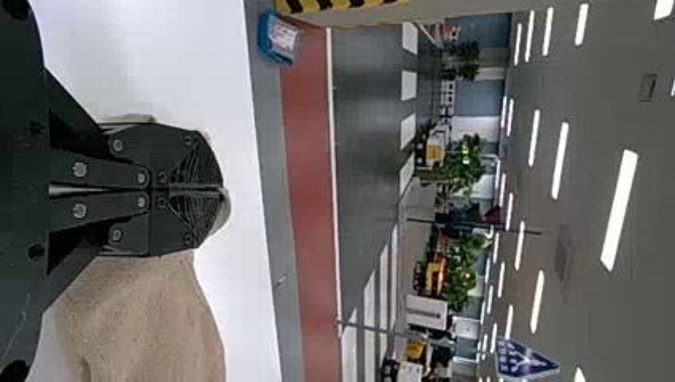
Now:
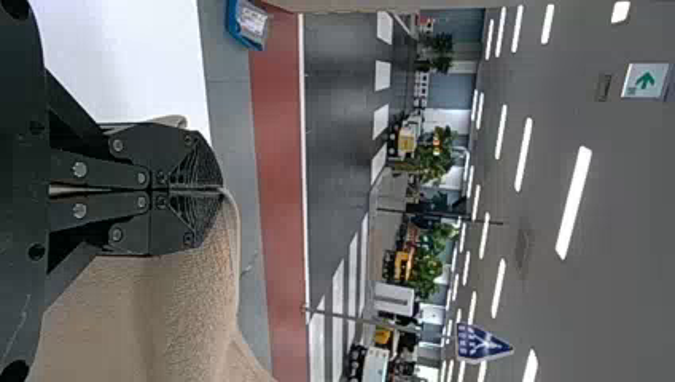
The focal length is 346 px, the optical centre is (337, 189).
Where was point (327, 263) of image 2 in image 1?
[358, 274]
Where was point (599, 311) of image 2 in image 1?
[656, 327]
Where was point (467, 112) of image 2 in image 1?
[496, 119]
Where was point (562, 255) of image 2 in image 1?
[609, 266]
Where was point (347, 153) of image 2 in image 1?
[375, 164]
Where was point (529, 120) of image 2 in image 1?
[565, 124]
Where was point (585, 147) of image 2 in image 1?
[629, 150]
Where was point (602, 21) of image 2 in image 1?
[642, 19]
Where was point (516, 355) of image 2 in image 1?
[563, 374]
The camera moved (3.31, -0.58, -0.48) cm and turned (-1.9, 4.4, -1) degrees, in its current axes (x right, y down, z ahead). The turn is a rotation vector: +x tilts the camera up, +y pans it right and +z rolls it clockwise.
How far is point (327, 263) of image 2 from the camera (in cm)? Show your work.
Same point in image 1: (358, 274)
Lens distortion: small
Corrected for the turn = (358, 274) rotated by (1.9, -4.4, 1) degrees = (330, 262)
Parallax in x = 330 - 327 = 3 px, too small to triangulate
Depth ≈ 440.1 cm
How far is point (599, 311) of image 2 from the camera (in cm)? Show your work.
Same point in image 1: (656, 327)
Lens distortion: small
Corrected for the turn = (656, 327) rotated by (1.9, -4.4, 1) degrees = (604, 311)
Parallax in x = 604 - 599 = 5 px, too small to triangulate
Depth ≈ 296.5 cm
